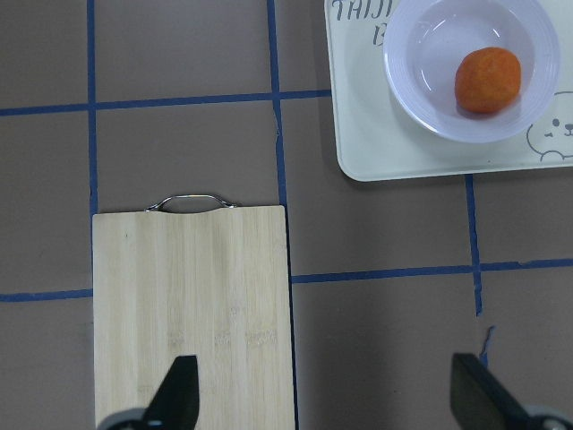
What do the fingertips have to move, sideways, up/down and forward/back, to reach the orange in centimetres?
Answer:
Right: 21.2 cm, then up: 18.1 cm, then forward: 33.6 cm.
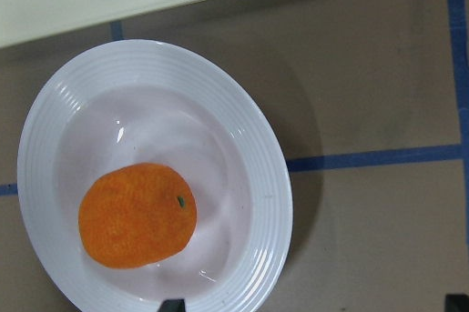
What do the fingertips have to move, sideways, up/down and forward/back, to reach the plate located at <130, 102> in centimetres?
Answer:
Left: 12.2 cm, then up: 7.8 cm, then forward: 15.7 cm.
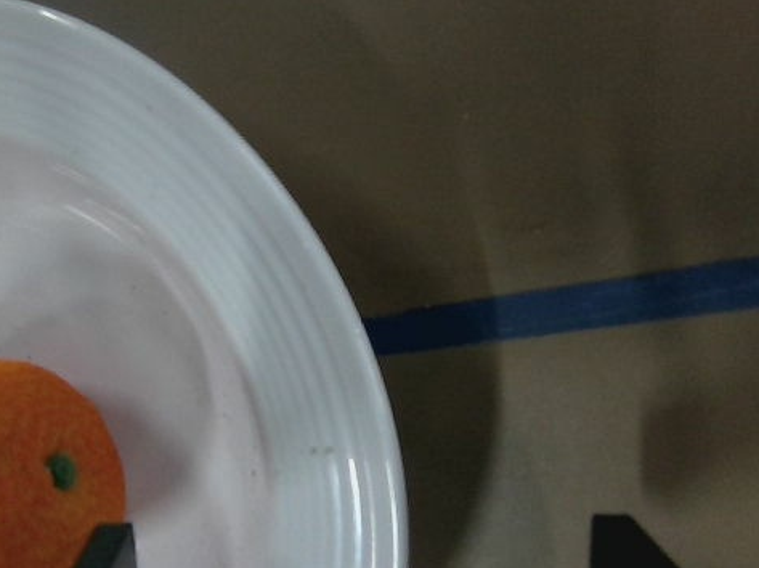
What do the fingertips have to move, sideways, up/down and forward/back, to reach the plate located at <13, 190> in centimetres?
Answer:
Left: 8.3 cm, then up: 7.3 cm, then forward: 3.1 cm.
